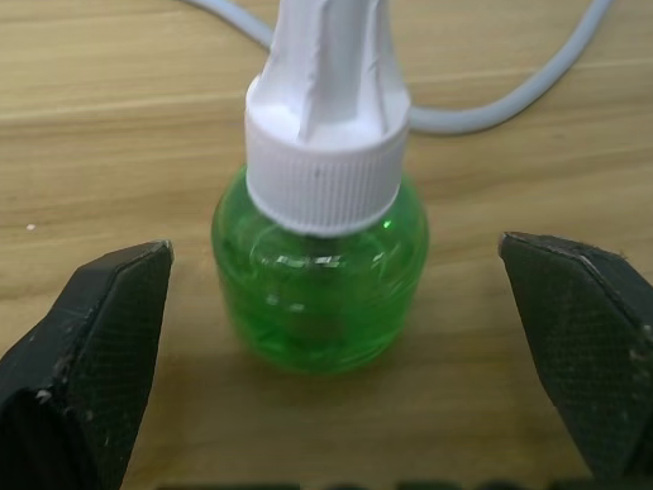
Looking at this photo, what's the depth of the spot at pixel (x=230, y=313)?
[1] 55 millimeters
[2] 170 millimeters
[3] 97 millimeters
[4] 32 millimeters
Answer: [3]
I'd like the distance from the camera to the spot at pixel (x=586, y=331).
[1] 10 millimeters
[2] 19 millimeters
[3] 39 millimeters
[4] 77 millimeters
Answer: [4]
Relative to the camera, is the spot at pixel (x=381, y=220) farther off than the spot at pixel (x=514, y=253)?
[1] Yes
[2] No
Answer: [2]
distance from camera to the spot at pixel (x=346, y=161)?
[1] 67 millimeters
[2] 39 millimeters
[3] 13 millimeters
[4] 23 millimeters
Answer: [1]
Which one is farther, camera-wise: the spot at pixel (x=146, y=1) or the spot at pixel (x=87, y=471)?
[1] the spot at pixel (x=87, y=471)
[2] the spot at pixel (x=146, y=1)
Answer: [2]
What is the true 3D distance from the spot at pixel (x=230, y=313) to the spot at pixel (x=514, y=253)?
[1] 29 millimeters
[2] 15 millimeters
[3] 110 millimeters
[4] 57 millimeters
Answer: [4]
